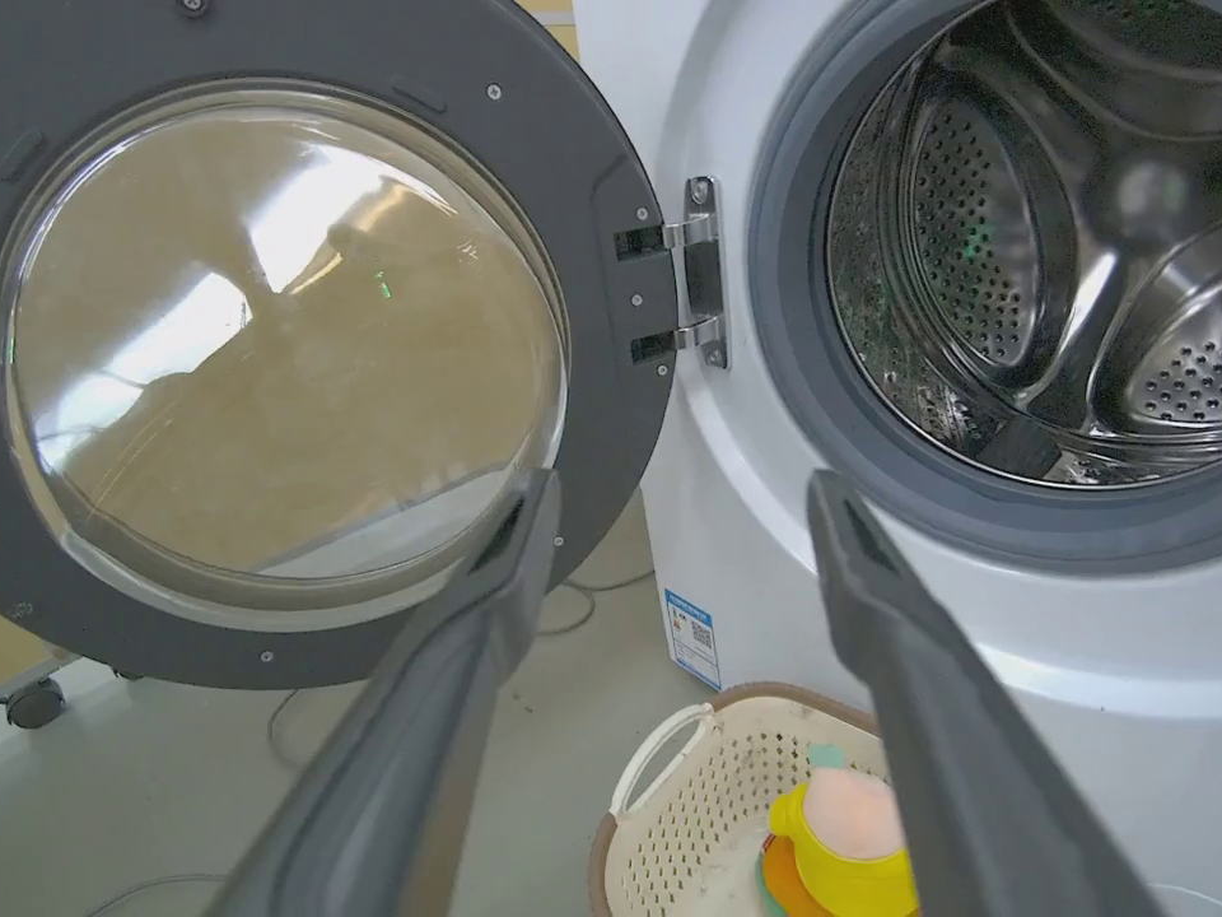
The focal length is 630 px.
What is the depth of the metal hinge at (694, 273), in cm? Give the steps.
Real size ≈ 12.1 cm
Endpoints: (688, 180), (699, 349)
Size in the image = √((699 - 688)² + (349 - 180)²) = 169 px
Depth = focal length × real size / size in the image = 630 × 12.1 / 169 = 45.1 cm
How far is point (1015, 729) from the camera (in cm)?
6.5
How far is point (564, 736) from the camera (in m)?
0.702
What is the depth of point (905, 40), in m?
0.319
